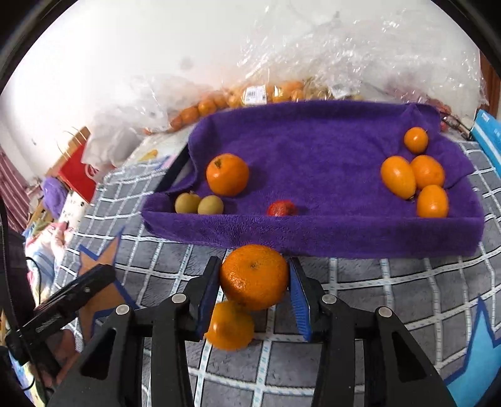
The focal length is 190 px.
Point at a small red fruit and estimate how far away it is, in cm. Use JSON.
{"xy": [281, 208], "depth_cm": 14.7}
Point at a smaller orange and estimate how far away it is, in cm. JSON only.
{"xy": [230, 327], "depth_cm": 10.0}
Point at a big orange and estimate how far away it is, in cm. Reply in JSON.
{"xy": [254, 277], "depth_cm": 9.9}
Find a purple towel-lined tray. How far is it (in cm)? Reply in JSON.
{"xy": [313, 239], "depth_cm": 12.4}
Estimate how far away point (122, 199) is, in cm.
27.4
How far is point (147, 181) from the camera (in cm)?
27.6
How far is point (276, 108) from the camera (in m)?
0.249
